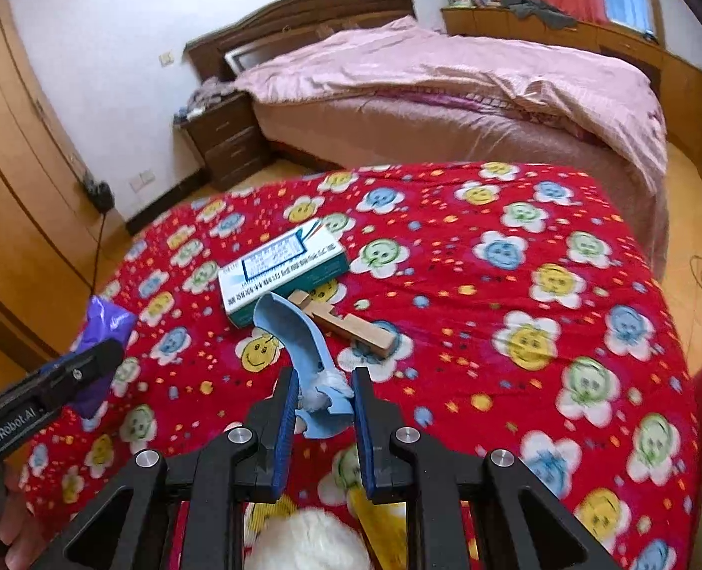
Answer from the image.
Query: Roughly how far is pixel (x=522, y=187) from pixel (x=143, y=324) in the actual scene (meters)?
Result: Around 0.37 m
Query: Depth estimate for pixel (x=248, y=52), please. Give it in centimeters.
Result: Around 151 cm
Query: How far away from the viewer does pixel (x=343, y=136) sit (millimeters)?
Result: Around 1093 mm
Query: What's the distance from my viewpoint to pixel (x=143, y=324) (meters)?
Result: Around 0.24 m
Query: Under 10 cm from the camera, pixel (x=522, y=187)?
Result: No
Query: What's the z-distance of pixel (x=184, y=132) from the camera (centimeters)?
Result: Around 145 cm
